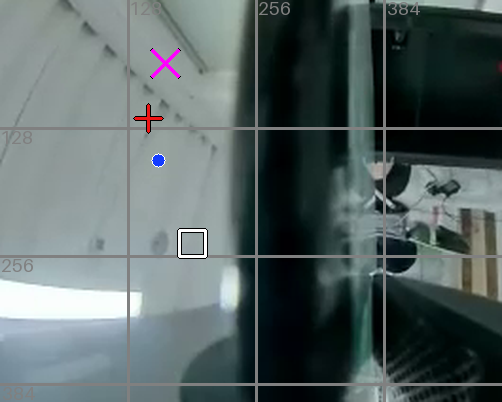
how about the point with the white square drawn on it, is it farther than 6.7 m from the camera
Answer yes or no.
No.
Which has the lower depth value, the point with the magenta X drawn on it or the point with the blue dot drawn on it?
point with the magenta X drawn on it
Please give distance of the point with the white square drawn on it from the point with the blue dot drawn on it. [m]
1.00
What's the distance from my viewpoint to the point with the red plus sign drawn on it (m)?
2.50
